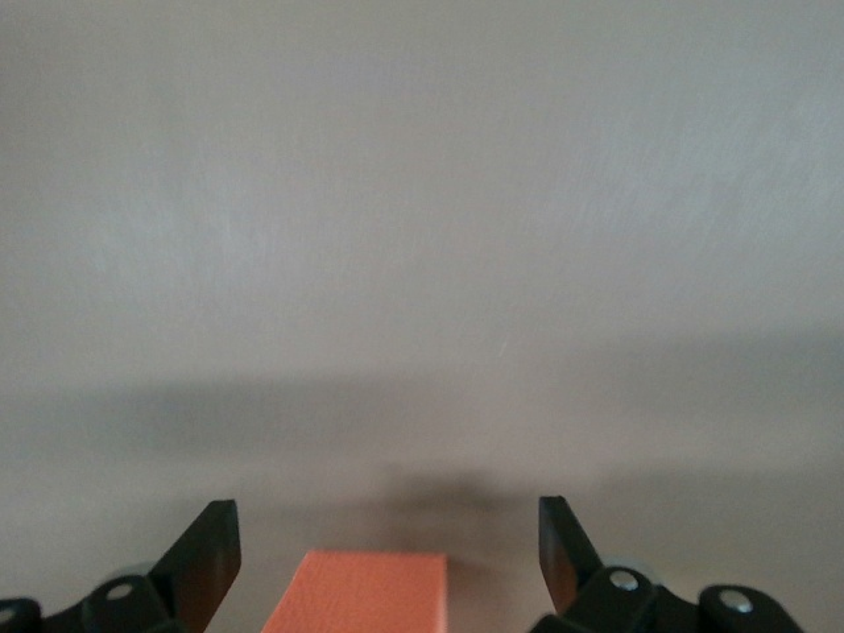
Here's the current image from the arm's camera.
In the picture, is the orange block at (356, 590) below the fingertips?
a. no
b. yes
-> b
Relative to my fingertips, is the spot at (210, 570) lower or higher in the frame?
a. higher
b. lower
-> b
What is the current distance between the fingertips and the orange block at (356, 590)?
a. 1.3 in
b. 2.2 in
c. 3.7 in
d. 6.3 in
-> b
